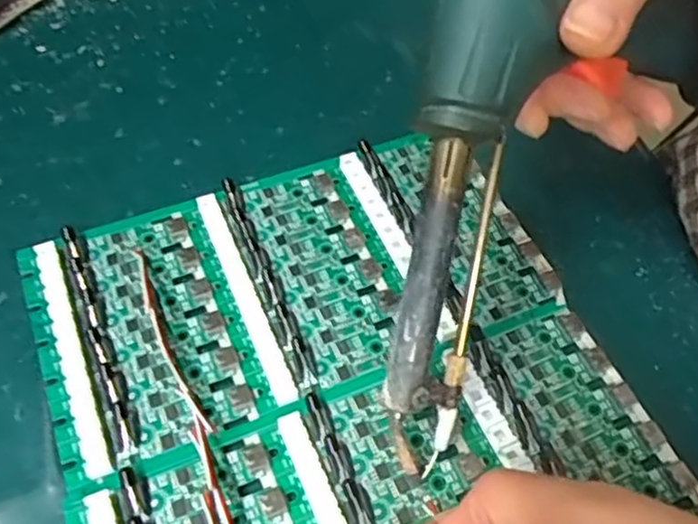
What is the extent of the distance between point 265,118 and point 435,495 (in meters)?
0.188

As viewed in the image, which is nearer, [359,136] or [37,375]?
[37,375]

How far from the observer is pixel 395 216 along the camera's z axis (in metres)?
0.292

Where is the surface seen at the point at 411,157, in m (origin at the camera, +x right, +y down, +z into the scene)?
(0.028, -0.047, 0.314)

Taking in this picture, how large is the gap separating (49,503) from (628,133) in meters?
0.227

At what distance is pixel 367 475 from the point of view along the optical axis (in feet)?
0.765

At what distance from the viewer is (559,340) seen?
0.265 m

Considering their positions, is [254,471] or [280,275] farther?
[280,275]

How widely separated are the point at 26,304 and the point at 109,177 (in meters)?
0.068

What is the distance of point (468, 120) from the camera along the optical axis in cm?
19.8

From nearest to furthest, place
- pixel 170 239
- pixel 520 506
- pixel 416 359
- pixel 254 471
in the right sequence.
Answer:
pixel 520 506, pixel 416 359, pixel 254 471, pixel 170 239

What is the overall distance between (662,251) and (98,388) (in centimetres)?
22.7

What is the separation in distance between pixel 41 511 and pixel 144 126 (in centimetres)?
17.1

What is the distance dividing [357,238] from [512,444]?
0.103 m

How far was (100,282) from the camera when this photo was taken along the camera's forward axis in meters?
0.273

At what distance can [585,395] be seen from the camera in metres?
0.251

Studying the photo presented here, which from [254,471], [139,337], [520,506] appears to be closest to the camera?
[520,506]

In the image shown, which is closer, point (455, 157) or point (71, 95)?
point (455, 157)

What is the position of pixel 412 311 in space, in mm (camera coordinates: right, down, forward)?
(19, 15, 210)

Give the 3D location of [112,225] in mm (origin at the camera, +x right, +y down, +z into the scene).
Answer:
(-95, -15, 289)

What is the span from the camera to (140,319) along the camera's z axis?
0.265m

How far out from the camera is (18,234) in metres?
0.288

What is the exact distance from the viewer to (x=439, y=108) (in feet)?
0.658
